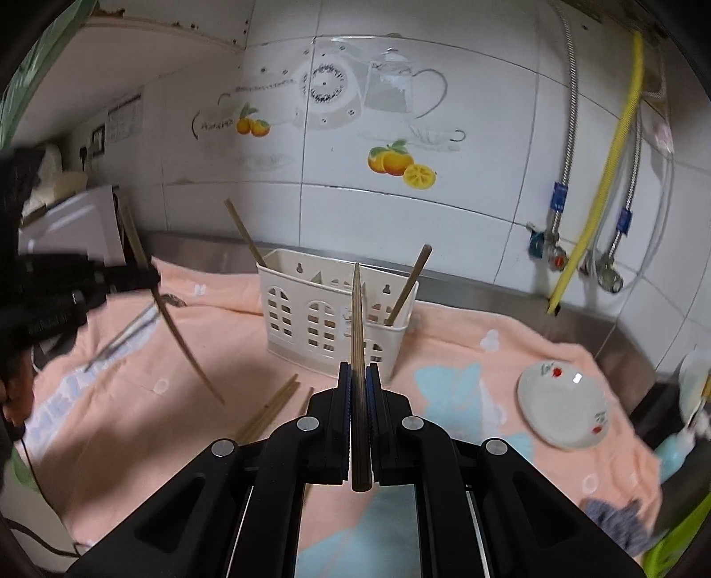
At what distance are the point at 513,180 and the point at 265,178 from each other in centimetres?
38.4

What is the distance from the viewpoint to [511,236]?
0.362 meters

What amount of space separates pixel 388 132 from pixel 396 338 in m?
0.278

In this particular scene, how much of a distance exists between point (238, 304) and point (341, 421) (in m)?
0.419

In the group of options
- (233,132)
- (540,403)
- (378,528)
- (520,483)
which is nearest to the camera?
(520,483)

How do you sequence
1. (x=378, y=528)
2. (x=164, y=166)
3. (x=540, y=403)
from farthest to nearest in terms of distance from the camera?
(x=164, y=166)
(x=540, y=403)
(x=378, y=528)

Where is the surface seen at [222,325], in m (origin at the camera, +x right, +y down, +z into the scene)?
(-0.223, 0.038, 0.425)

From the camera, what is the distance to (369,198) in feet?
1.258

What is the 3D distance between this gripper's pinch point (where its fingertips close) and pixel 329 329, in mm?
199

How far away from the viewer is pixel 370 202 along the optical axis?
38.7cm

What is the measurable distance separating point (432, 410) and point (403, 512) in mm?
148

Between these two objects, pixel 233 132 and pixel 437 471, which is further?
pixel 233 132

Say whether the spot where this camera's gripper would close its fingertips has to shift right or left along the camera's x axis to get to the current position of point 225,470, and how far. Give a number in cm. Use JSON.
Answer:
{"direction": "left", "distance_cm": 3.3}

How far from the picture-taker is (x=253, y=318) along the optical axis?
1.480 ft

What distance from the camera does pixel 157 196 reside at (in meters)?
0.447

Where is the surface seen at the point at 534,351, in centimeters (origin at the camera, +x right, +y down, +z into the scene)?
(30.8, 8.4, 39.0)

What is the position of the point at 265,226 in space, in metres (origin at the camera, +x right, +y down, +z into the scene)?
(-0.152, -0.131, 0.441)

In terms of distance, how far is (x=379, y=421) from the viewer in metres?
0.078

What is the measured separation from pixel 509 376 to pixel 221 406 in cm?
42.8

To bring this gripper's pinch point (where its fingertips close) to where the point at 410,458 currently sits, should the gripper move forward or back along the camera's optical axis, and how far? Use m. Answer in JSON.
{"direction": "back", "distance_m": 0.065}

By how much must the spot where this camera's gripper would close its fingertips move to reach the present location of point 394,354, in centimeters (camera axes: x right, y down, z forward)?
(4.8, 2.7, 20.0)

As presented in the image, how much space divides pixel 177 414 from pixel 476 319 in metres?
0.457

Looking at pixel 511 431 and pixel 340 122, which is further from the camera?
pixel 340 122

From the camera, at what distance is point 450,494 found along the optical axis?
46 millimetres

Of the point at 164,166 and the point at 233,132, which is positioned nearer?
the point at 233,132

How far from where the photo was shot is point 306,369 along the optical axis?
1.230 ft

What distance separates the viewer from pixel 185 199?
0.441 m
